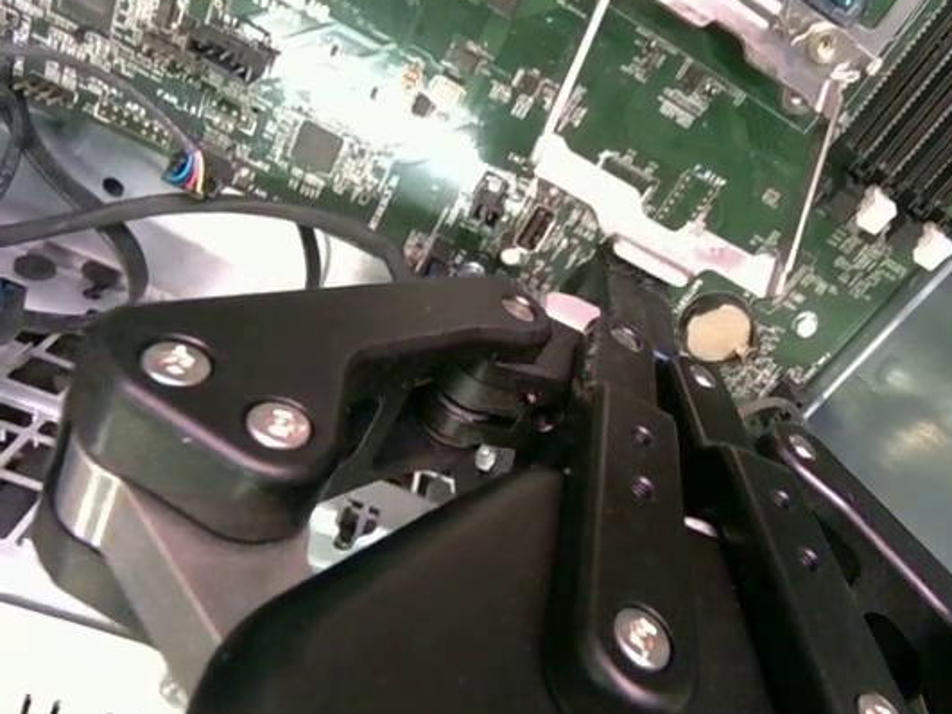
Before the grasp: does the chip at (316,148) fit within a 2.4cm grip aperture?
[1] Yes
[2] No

1

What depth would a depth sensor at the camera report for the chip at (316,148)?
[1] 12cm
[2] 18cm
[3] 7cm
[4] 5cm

2

